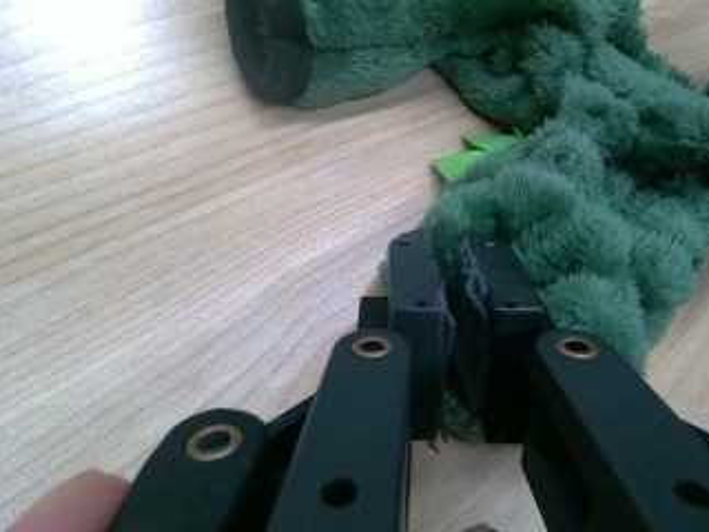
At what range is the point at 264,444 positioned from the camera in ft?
0.20

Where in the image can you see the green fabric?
(617, 211)

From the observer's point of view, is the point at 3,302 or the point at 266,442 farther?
the point at 3,302

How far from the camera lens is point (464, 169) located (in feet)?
0.46

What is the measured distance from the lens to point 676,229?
114 millimetres

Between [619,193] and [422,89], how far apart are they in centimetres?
7.1

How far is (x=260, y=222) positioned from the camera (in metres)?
0.12

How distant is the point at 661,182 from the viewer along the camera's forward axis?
0.12 metres

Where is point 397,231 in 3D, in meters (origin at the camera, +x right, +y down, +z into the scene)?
(0.012, -0.009, 0.127)

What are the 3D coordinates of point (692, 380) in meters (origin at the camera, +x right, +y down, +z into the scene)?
(0.092, 0.031, 0.123)

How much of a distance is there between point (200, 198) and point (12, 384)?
5.2 centimetres

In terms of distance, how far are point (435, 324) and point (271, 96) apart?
92mm

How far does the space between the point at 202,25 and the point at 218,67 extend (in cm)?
1.8

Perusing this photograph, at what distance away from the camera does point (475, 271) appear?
0.270 ft

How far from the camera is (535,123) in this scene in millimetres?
151

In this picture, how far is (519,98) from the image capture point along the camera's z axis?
0.15 metres

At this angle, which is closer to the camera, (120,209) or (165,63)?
(120,209)

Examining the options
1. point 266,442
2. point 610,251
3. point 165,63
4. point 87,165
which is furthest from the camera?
point 165,63
